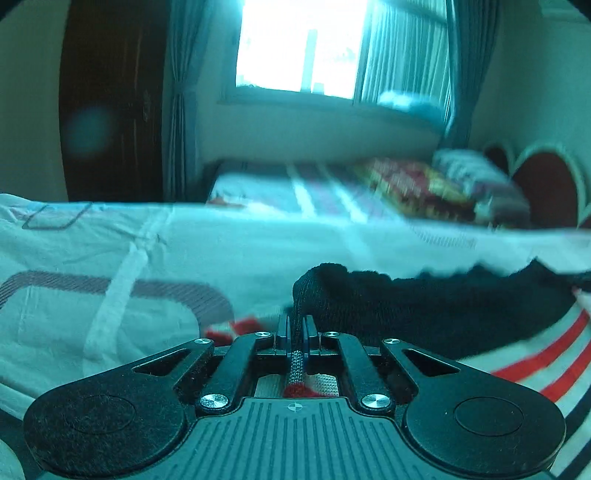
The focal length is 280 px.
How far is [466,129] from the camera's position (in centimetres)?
161.2

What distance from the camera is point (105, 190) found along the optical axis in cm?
151.3

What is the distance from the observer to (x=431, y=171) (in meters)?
1.410

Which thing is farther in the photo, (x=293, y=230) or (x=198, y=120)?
(x=198, y=120)

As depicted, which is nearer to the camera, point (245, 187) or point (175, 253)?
point (175, 253)

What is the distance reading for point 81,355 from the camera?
5.44 inches

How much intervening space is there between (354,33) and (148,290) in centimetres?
199.5

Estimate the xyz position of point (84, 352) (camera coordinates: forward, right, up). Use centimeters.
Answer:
(14.1, -14.5, -6.5)

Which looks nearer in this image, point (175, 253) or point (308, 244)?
point (175, 253)

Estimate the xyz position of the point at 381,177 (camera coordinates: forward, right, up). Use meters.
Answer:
(1.300, 0.430, 0.398)

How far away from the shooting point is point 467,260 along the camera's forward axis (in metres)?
0.311

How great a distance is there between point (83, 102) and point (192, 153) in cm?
91.7

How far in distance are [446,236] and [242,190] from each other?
3.085ft

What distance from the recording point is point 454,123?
5.222 feet

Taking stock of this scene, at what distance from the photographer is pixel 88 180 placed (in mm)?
1447

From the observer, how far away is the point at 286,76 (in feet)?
5.011

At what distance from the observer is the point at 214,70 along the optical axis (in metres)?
1.282

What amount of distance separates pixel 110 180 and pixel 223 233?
173.3 centimetres

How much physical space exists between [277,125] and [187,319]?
1.592 metres

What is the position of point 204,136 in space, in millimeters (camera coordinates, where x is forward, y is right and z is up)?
(1487, -546, 721)

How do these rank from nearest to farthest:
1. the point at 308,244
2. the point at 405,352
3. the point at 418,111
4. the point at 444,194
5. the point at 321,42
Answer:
the point at 405,352
the point at 308,244
the point at 444,194
the point at 321,42
the point at 418,111

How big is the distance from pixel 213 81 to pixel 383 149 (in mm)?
1174

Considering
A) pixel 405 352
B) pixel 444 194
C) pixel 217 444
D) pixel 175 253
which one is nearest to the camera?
pixel 217 444
